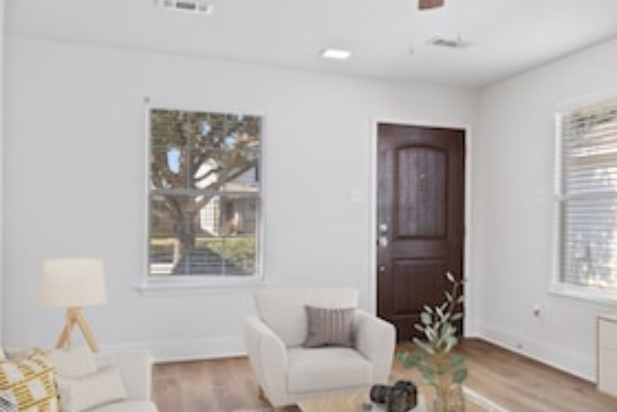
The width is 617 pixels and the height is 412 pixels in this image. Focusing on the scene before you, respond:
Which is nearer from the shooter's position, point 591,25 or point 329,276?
point 591,25

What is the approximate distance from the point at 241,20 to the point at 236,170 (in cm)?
163

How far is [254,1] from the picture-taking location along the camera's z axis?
4349 mm

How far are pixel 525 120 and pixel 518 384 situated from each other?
247 centimetres

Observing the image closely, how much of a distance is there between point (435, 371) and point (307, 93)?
408 centimetres

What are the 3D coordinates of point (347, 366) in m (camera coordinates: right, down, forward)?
(0.25, 0.98, 3.96)

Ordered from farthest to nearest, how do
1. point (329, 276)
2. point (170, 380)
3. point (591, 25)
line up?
point (329, 276) > point (170, 380) > point (591, 25)

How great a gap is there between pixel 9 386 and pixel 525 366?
12.7 feet

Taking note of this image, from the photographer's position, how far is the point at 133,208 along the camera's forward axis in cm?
587

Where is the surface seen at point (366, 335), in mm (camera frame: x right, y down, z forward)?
(394, 838, 4167)

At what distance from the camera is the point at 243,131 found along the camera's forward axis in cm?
610

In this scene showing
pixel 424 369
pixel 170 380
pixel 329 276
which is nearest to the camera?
pixel 424 369

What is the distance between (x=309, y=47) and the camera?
539 cm

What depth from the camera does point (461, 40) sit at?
4820 mm

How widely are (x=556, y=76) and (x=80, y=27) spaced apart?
374 centimetres

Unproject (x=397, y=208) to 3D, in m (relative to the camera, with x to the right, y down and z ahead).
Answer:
(0.92, 0.03, 6.45)

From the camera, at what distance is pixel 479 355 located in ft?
18.7

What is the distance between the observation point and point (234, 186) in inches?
240

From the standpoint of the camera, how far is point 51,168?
5.75 m

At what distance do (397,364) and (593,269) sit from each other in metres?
1.81

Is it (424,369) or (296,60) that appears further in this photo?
(296,60)

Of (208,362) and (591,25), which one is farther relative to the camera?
(208,362)

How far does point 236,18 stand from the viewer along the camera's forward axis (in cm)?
477
